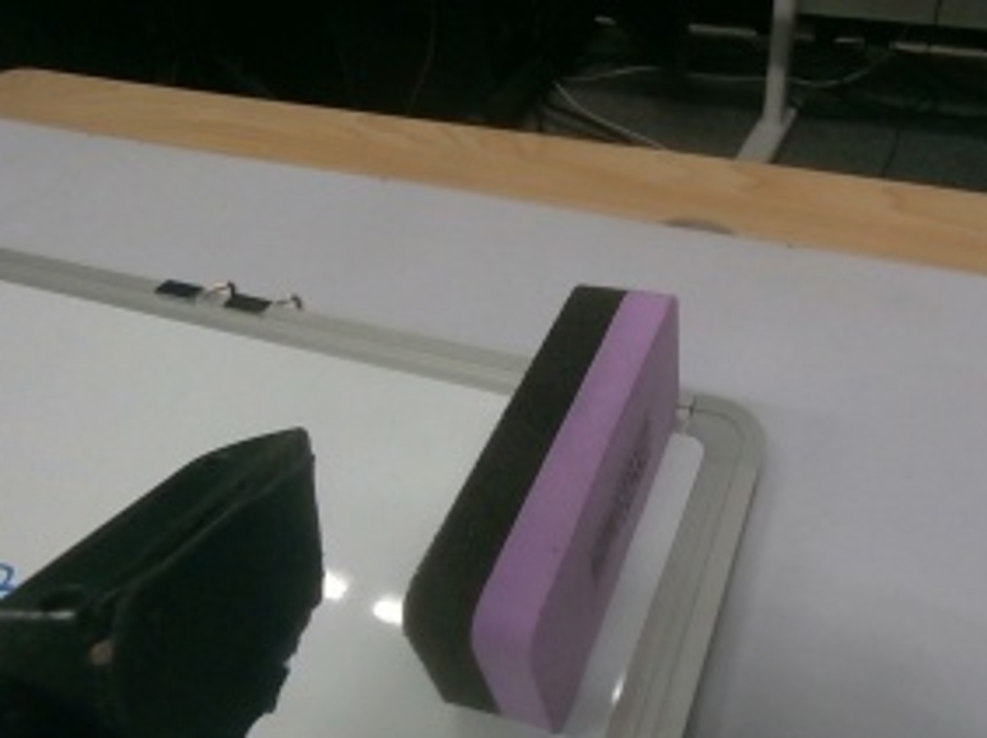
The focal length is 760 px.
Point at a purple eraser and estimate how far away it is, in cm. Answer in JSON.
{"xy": [565, 508], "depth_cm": 16.2}
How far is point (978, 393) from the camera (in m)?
0.26
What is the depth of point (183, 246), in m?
0.34
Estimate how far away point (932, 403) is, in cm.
25.3
